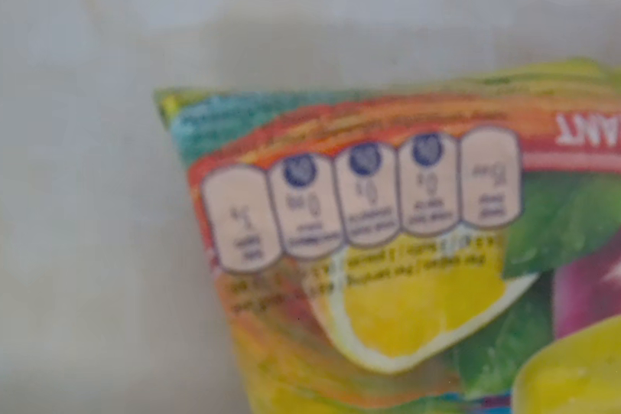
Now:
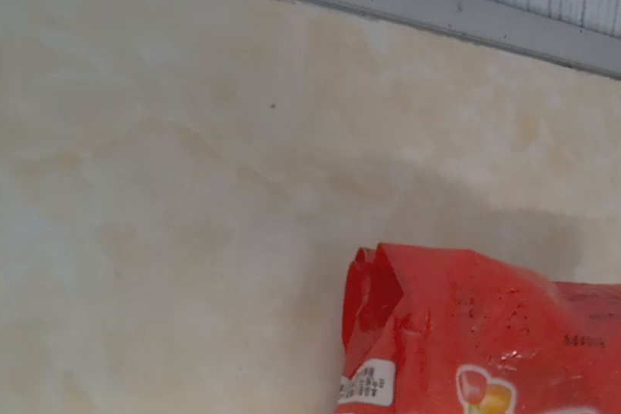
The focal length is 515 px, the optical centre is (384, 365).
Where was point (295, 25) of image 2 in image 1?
out of view
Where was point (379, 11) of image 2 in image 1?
out of view
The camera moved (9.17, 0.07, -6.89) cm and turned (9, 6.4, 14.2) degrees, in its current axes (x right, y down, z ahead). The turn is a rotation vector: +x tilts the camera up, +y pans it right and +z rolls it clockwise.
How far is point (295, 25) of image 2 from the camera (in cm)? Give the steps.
Same point in image 1: out of view, so can't triangulate
Depth by eye ≈ 20.4 cm
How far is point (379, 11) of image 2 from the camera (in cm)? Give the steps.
Same point in image 1: out of view, so can't triangulate
Depth by eye ≈ 21.7 cm
